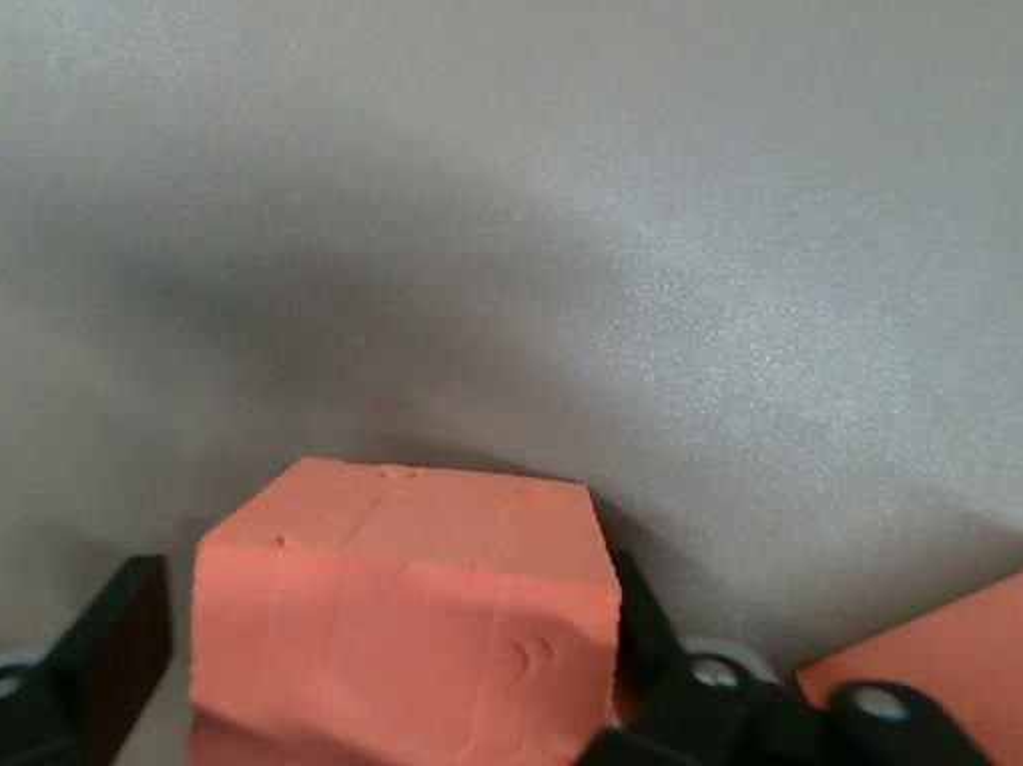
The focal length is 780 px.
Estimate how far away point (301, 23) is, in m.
0.171
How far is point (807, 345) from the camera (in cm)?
15.8
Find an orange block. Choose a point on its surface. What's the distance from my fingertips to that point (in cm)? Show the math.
Where the fingertips would meet: at (383, 570), depth ≈ 16.4 cm
Orange block: at (396, 616), depth ≈ 10.9 cm
Forward = object depth − fingertip depth = 10.9 − 16.4 = -5.5 cm
Right of the fingertips ≈ 0.5 cm
Down from the fingertips ≈ -1.3 cm
Distance = √(forward² + right² + down²) = √((-5.5)² + 0.5² + (-1.3)²) = 5.7 cm
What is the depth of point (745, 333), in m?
0.160
